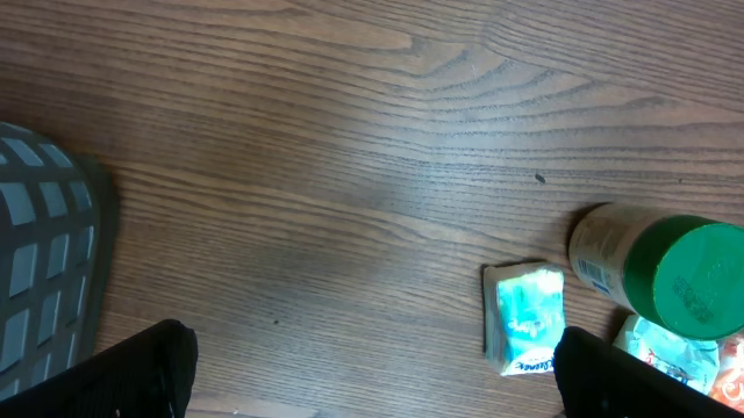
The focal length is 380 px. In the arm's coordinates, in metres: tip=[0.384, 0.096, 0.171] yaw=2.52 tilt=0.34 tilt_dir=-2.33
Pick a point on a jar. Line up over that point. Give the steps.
Jar: at (657, 257)
Going straight down, the gripper lands at: (360, 228)
Error right in the image ~ 0.156 m
Error up in the image ~ -0.001 m
Image right, in the arm's axes = (cos(yaw), sin(yaw)) = (cos(2.52), sin(2.52)) = (-0.813, 0.582)
Image up, in the arm's axes = (-sin(yaw), cos(yaw)) = (-0.582, -0.813)
Move = error right * image right + error up * image up = 0.156 * (-0.813, 0.582) + (-0.001) * (-0.582, -0.813) = (-0.126, 0.092) m
Goal = tip + move = (0.384, 0.096) + (-0.126, 0.092) = (0.258, 0.188) m
Length of the move = sqrt((-0.126)**2 + 0.092**2) = 0.156 m
Lined up before moving (within 0.02 m)? 0.156 >= 0.02, so no
